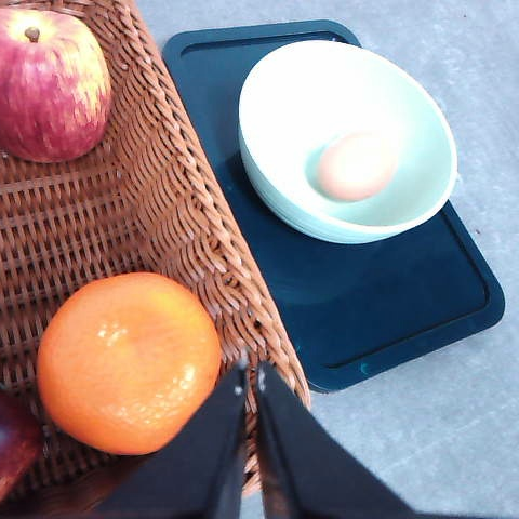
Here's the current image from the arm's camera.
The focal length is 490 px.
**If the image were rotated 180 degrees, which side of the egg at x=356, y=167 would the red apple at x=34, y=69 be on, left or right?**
Right

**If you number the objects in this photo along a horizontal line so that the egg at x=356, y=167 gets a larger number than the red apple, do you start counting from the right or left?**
Left

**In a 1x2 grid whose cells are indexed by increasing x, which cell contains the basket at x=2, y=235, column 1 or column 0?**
Column 0

